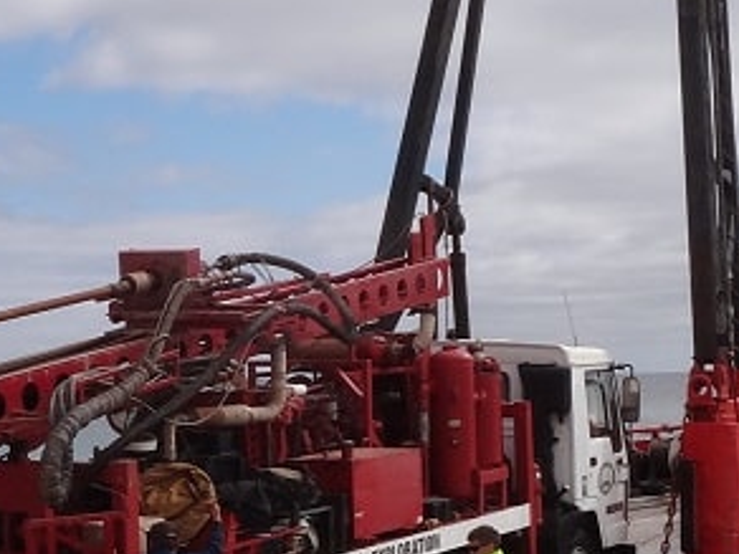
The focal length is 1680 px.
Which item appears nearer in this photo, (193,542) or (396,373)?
(193,542)

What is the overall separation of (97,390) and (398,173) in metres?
6.33

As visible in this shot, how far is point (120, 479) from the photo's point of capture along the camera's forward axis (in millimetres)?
10012

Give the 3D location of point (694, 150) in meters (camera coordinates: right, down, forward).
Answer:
(3.30, -1.28, 16.98)

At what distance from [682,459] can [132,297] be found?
6526 mm

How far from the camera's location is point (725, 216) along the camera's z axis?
57.5ft

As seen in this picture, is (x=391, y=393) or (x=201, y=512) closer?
(x=201, y=512)

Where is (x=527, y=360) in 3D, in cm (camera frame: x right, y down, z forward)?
(148, 78, 1573)

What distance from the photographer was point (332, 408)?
1335 cm

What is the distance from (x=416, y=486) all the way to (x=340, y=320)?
4.65 ft

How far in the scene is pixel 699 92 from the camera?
55.7 feet

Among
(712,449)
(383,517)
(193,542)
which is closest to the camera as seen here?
(193,542)

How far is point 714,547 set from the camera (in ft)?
52.1

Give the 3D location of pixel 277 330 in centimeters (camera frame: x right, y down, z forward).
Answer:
(-66, 38, 1214)

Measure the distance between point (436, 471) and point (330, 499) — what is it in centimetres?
188

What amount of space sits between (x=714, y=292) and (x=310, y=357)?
552 centimetres

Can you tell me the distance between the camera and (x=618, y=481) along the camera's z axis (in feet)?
53.7

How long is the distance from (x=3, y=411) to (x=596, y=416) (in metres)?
7.02

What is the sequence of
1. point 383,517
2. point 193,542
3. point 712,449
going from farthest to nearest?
point 712,449, point 383,517, point 193,542

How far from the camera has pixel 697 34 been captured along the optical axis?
1718 cm

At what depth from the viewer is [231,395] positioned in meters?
12.2

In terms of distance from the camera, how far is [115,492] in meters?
10.0
